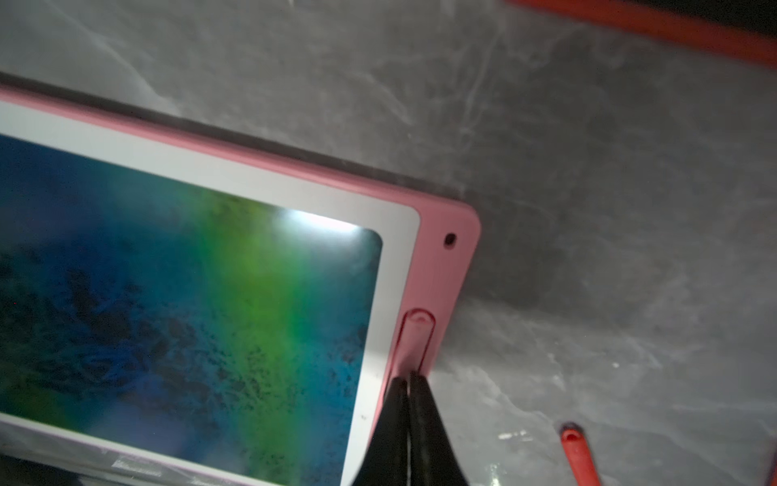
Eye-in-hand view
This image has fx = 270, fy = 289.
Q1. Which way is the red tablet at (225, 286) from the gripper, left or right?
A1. From what I can see, left.

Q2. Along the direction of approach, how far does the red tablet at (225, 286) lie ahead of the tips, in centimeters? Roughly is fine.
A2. Roughly 1 cm ahead of the tips.

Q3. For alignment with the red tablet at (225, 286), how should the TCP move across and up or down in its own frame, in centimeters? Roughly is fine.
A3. Move 6 cm left and 4 cm up.

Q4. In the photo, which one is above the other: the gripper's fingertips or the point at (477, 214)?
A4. The point at (477, 214) appears above the gripper's fingertips in the photo.

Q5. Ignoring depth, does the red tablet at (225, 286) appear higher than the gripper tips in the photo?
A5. Yes.

